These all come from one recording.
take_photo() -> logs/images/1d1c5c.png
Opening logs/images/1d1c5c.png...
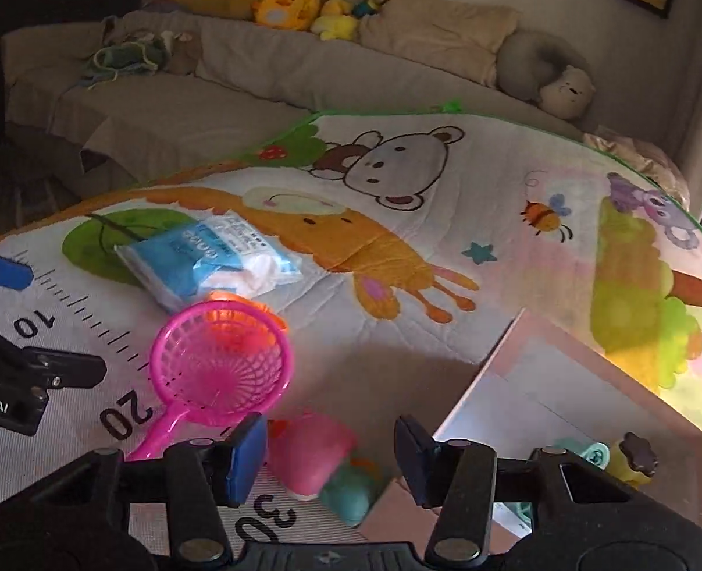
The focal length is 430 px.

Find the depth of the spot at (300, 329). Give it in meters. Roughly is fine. about 0.32 meters
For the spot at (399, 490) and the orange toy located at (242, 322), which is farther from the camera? the orange toy located at (242, 322)
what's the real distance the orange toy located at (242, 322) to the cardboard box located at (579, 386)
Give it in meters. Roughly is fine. about 0.26 meters
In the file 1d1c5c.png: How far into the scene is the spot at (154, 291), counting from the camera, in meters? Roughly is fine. about 0.28 meters
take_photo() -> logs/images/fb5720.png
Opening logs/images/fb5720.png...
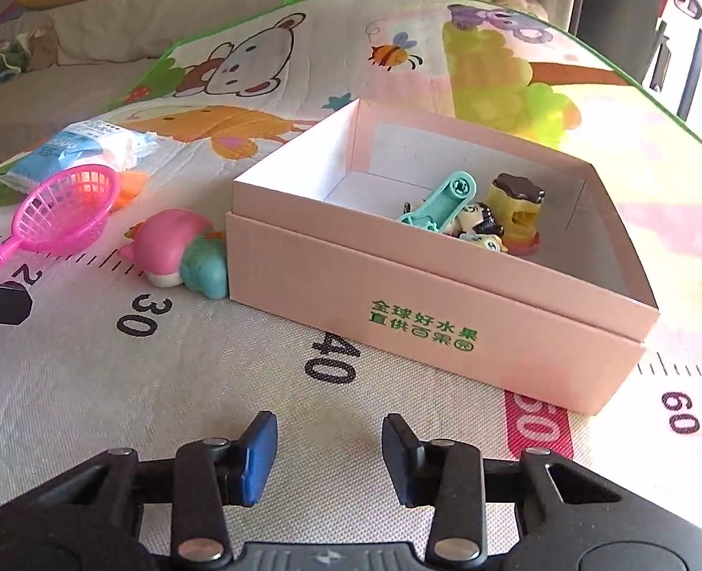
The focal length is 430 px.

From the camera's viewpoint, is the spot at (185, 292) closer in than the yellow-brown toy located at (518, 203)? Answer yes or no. yes
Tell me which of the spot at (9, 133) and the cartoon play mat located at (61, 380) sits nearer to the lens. the cartoon play mat located at (61, 380)
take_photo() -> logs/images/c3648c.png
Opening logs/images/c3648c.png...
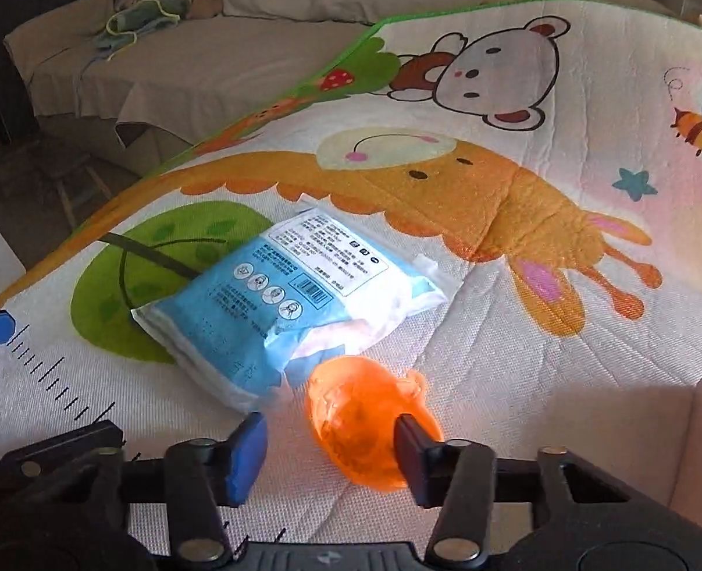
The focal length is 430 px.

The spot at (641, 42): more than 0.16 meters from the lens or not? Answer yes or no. yes
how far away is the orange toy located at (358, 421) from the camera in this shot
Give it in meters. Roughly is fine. about 0.15 meters
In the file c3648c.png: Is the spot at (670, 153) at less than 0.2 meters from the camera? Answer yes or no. no
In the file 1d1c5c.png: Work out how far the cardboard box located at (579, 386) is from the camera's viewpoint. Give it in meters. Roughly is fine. about 0.30 meters
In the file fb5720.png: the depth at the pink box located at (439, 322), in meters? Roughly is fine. about 0.18 meters
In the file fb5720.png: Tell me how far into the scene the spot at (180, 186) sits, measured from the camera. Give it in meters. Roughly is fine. about 0.32 meters
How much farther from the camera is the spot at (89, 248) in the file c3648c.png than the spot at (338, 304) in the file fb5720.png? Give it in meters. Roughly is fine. 0.07 meters
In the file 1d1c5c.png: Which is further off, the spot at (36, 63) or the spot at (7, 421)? the spot at (36, 63)
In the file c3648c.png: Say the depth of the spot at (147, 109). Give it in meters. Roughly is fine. about 0.94 meters
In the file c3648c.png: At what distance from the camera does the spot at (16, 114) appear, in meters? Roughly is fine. about 1.40 meters
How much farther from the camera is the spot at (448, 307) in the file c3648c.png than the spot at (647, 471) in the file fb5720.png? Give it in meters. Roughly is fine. 0.07 meters
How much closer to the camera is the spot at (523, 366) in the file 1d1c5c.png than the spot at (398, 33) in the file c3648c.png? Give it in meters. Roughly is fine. 0.30 meters
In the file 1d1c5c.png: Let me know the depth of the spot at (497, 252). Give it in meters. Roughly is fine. about 0.54 meters
